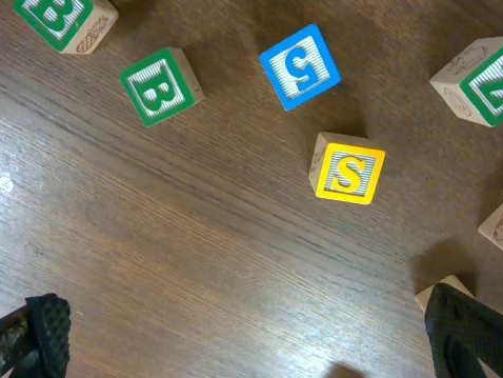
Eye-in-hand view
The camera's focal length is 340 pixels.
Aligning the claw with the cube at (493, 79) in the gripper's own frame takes twelve centimetres right and five centimetres up.
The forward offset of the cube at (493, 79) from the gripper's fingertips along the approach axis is nine centimetres.
